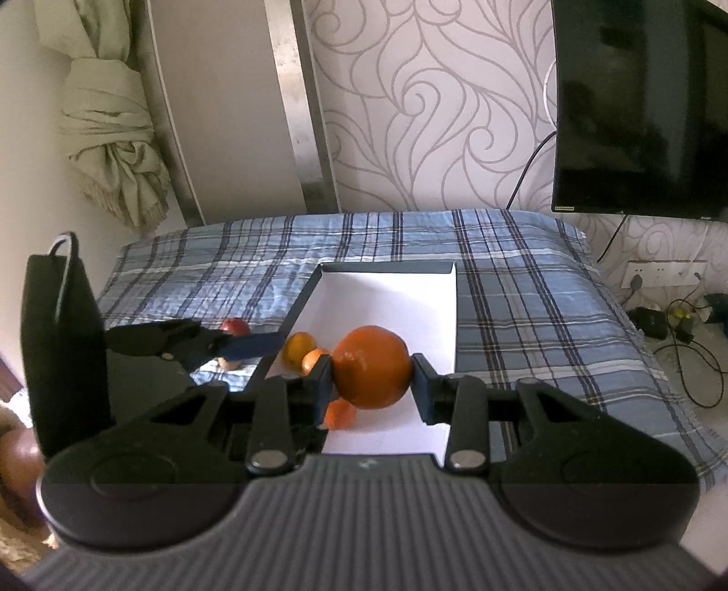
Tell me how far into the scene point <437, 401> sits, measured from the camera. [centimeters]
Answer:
Close to 9.5 centimeters.
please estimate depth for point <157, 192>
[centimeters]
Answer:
Around 66.0 centimeters.
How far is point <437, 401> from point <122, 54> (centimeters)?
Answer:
Roughly 84.8 centimeters.
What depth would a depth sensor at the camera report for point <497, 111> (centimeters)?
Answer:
Its depth is about 56.9 centimeters.
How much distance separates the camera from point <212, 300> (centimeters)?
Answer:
Point <212, 300> sits about 46.6 centimeters away.
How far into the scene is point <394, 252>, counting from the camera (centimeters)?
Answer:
The camera is 50.3 centimeters from point <394, 252>.
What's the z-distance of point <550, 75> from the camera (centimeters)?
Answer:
50.0 centimeters from the camera.
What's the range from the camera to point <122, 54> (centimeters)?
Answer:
Close to 45.9 centimeters.
